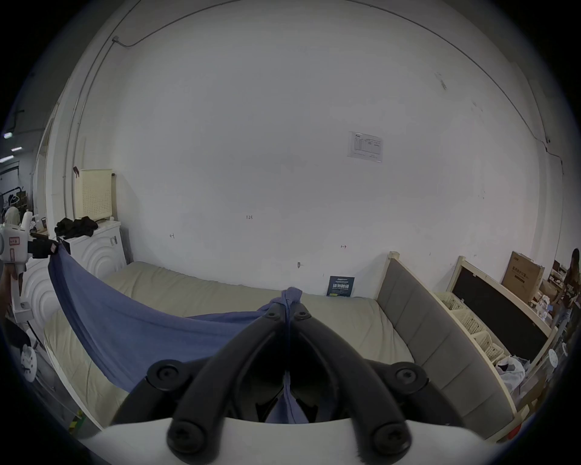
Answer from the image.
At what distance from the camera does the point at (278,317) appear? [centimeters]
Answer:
Maybe 8.9 cm.
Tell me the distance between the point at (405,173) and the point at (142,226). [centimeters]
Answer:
Straight line: 207.3 cm.
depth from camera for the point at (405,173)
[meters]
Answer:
That's 0.908 m.
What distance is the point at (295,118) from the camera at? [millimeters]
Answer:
It's 878 mm away.
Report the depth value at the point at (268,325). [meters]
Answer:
Looks like 0.081 m.
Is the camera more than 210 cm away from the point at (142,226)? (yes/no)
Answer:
no
